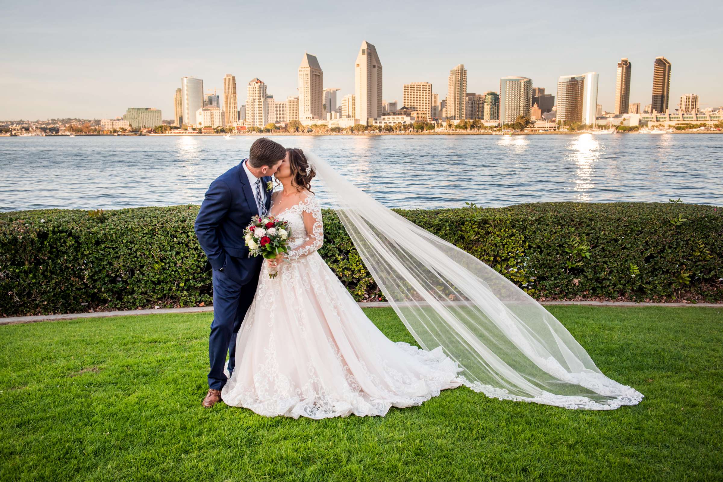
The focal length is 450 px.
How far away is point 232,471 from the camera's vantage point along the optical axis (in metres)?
3.19

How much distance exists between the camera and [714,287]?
7.61 metres

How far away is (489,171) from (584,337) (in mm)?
50050

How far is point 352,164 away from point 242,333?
185 feet

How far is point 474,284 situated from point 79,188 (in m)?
43.4

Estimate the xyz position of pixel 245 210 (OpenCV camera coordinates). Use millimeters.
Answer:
(-1078, -286, 4121)

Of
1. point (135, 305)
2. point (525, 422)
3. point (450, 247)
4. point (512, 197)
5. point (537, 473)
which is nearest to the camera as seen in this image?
point (537, 473)

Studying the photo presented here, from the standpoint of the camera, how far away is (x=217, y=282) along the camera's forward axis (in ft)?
13.5

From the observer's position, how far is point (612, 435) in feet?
11.7

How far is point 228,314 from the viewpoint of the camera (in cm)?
410

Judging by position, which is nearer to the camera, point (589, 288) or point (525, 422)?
point (525, 422)

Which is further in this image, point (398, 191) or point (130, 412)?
point (398, 191)

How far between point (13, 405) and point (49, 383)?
453 mm

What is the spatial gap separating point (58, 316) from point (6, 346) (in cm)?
163

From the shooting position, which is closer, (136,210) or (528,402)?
(528,402)

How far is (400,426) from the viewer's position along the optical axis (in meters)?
3.78

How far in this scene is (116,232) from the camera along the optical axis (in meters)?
7.05

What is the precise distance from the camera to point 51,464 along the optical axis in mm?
3207

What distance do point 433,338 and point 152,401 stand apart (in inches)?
110

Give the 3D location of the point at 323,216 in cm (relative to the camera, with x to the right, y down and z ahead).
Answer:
(-65, -42, 764)

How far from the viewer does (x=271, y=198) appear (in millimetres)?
4449

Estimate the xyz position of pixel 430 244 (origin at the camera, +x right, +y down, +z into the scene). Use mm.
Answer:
(733, 37, 4699)

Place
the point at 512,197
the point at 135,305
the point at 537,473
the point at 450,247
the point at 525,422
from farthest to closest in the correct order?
the point at 512,197
the point at 135,305
the point at 450,247
the point at 525,422
the point at 537,473
